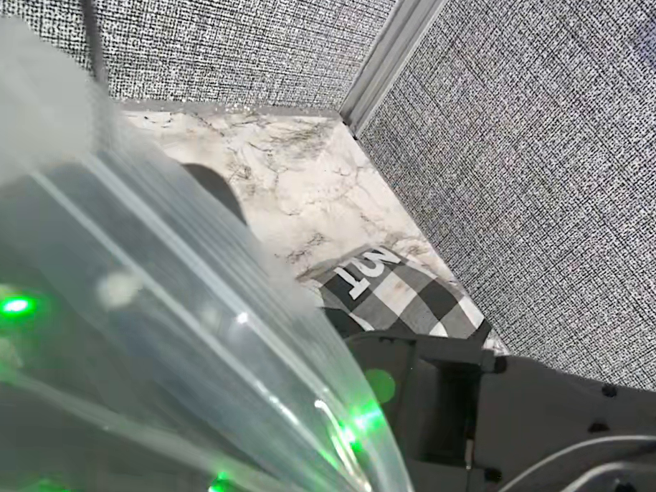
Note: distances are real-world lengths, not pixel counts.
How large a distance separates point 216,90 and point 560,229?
0.45 meters

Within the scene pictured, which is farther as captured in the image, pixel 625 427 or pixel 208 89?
pixel 208 89

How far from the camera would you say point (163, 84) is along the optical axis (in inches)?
21.91

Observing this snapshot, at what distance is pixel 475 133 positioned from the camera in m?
0.65

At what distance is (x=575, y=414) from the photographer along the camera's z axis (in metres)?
0.12

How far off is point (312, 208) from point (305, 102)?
21.0 centimetres

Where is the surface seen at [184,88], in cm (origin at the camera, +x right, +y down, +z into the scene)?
(-15.2, -15.9, 57.5)

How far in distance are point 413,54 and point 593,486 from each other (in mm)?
663

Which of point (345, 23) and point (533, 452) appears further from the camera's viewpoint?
point (345, 23)

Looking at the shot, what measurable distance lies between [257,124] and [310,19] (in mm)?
137

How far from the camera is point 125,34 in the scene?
19.74 inches

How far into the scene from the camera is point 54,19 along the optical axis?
45.9cm

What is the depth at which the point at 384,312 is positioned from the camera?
468 mm

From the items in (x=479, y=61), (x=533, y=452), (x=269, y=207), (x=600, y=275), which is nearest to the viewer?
(x=533, y=452)

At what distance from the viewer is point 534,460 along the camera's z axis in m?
0.11

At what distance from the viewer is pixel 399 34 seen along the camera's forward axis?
2.248 ft

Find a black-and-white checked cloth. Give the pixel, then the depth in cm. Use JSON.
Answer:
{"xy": [402, 292], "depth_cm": 49.4}

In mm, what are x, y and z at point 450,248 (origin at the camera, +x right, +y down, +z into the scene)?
(187, 6, 702)
